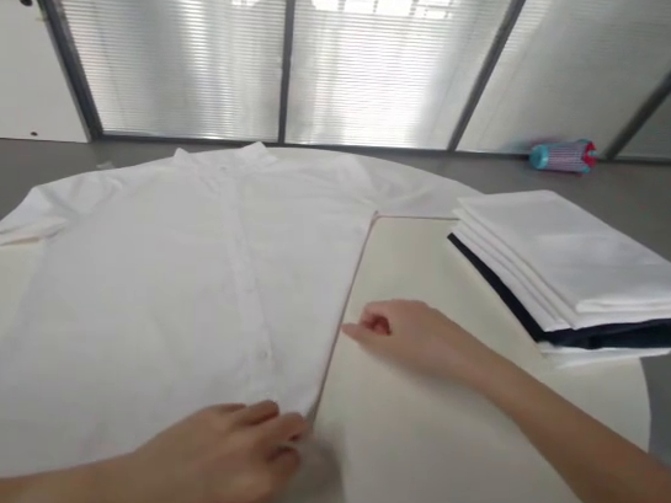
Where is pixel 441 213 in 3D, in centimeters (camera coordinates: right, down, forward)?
(16.9, -8.3, 63.9)

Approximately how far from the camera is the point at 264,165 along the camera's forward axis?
0.705m

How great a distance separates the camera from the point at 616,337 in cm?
44.2

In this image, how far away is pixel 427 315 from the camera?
386 mm

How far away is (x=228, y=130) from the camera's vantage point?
15.657ft

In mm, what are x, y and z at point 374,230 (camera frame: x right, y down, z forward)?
(56, -44, 584)

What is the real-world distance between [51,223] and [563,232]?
65.6 centimetres

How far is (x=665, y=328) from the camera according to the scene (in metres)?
0.450

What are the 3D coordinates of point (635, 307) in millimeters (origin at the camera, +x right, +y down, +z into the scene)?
(270, 63, 394)

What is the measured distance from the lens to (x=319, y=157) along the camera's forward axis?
74.0cm

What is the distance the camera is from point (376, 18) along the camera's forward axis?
5913 mm

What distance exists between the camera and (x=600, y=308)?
384mm

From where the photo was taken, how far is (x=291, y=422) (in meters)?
0.300
